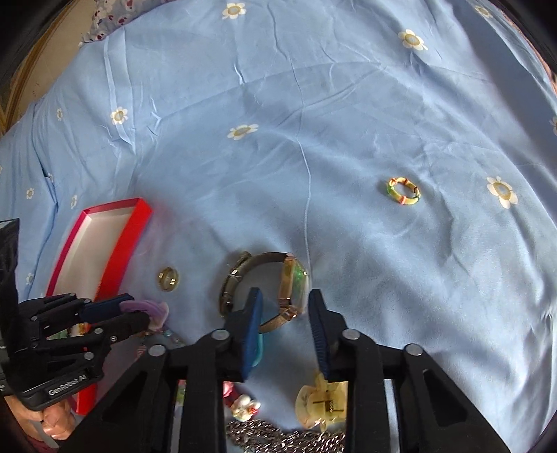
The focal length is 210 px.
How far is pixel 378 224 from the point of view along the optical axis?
0.141 metres

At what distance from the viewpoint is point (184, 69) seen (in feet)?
0.932

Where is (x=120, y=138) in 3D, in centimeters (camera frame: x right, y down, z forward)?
(-35.4, -22.1, 32.9)

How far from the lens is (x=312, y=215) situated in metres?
0.159

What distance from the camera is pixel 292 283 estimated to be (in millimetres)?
124

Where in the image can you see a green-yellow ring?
(403, 191)

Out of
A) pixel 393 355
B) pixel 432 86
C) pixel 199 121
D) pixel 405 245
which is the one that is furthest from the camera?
pixel 199 121

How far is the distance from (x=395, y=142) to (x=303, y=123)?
11.6 centimetres

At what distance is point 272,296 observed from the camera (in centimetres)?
14.1

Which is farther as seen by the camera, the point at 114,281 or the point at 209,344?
the point at 114,281

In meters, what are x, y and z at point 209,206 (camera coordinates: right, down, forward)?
(-0.071, -0.032, 0.195)

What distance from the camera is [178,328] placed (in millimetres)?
145

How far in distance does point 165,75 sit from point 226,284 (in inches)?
17.12

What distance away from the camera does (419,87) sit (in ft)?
0.693

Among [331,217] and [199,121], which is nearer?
[331,217]

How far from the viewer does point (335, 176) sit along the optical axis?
17.9 cm

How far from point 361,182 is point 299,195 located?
2.15 inches

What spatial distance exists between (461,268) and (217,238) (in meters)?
0.192
